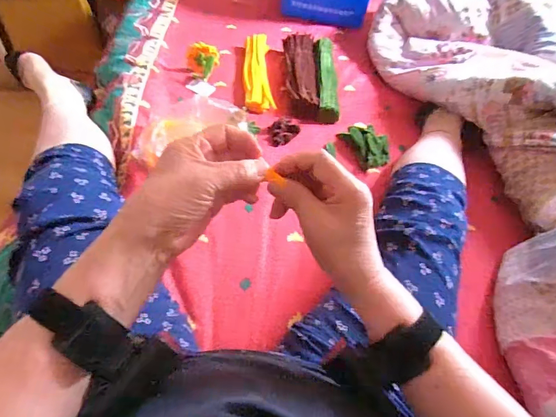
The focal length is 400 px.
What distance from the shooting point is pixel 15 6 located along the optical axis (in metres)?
1.426

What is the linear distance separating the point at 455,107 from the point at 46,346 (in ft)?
2.626

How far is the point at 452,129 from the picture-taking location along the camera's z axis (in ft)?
2.654

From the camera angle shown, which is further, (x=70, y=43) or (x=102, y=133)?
(x=70, y=43)

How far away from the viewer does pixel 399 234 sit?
55.0 cm

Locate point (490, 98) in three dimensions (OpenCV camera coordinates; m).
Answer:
(0.408, -0.211, 0.761)

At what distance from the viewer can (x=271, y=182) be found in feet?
1.075

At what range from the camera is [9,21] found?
1456mm

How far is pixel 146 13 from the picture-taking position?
107.2 cm

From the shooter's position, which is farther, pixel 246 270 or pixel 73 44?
pixel 73 44

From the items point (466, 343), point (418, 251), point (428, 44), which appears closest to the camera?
point (418, 251)

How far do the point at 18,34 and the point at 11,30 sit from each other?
0.024 meters

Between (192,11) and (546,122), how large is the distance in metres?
0.934

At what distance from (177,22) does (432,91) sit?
70.3 centimetres

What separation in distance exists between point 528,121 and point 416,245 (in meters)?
0.388

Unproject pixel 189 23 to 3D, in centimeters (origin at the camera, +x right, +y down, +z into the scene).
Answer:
(-24.5, -51.6, 110.5)

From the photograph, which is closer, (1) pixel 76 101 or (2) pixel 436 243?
(2) pixel 436 243

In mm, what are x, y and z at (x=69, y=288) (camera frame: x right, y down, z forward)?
(-142, 54, 270)

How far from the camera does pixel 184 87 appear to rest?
918mm

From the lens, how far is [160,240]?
29.5cm

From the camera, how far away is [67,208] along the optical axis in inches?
20.69

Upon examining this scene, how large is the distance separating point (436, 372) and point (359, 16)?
1083 millimetres

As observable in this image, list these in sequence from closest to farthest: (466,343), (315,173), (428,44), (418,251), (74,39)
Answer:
(315,173) → (418,251) → (466,343) → (428,44) → (74,39)
